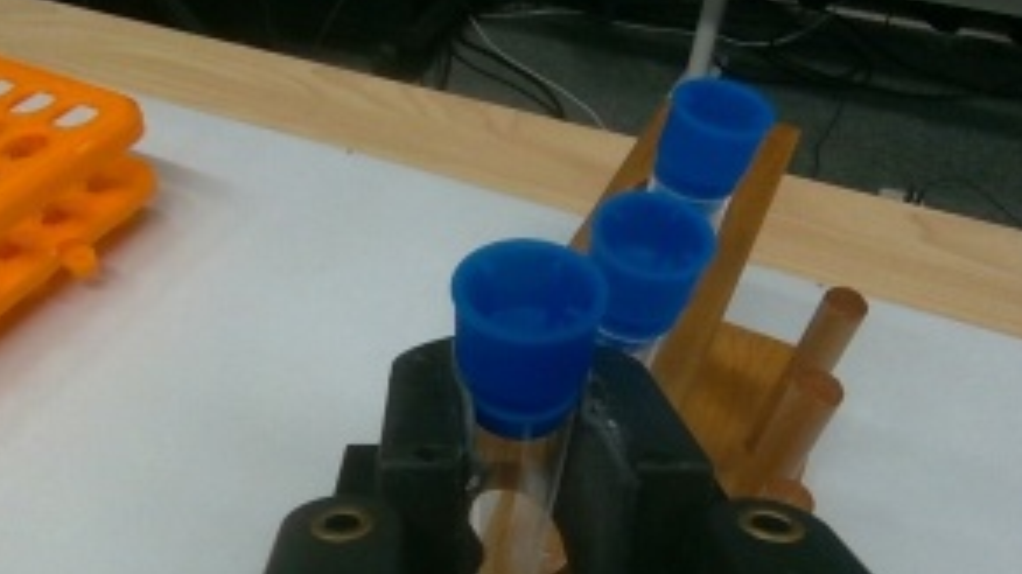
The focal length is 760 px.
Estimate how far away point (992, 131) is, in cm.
148.2
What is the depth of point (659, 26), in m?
1.786
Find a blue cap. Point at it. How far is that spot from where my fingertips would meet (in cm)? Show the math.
Where the fingertips would meet: at (496, 411), depth ≈ 11.2 cm
Blue cap: at (526, 285), depth ≈ 7.6 cm
Forward = object depth − fingertip depth = 7.6 − 11.2 = -3.6 cm
Right of the fingertips ≈ 0.0 cm
Down from the fingertips ≈ -1.5 cm
Total distance = √(forward² + right² + down²) = √((-3.6)² + 0.0² + (-1.5)²) = 3.9 cm
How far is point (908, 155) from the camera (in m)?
1.431
